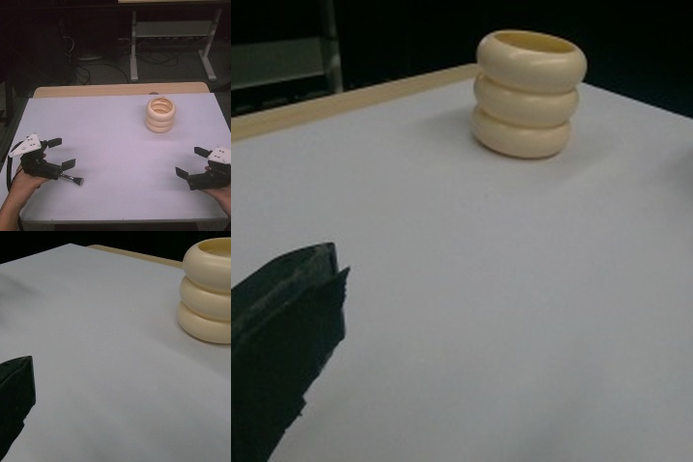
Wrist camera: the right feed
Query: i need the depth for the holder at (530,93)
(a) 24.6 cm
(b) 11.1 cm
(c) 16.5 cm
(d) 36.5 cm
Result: (d)
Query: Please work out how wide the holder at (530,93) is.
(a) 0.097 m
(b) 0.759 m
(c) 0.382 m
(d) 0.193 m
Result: (a)
